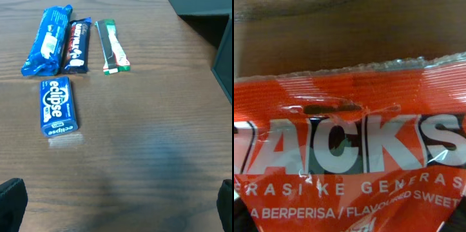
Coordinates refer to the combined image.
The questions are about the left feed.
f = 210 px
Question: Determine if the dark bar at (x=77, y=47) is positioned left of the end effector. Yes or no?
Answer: yes

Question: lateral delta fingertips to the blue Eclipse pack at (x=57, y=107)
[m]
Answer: Close to 0.072 meters left.

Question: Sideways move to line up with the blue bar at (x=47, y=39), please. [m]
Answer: Maybe 0.104 meters left.

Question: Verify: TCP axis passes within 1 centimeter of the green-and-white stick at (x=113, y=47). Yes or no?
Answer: no

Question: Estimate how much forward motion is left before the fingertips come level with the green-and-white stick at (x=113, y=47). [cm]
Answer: About 26.1 centimeters, forward only.

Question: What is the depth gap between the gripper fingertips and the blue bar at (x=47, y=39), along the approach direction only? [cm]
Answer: Roughly 24.4 centimeters.

